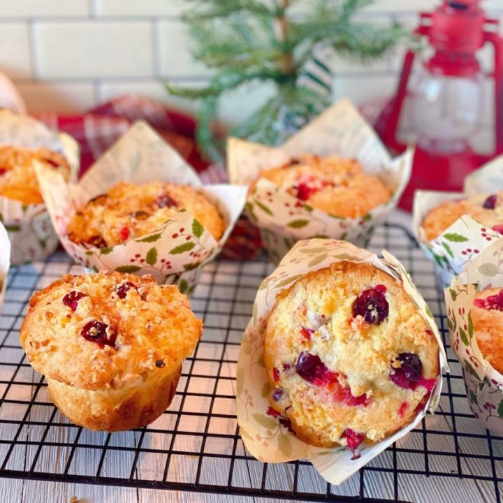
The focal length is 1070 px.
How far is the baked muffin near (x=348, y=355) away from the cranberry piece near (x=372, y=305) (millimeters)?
24 millimeters.
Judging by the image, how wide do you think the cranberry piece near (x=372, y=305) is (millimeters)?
15 millimeters.
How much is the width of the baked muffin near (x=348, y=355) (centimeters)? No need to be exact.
8 centimeters.
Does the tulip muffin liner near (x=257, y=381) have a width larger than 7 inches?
No.
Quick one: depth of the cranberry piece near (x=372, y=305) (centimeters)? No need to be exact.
46 centimeters.
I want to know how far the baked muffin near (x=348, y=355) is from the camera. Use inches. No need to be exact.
18 inches.
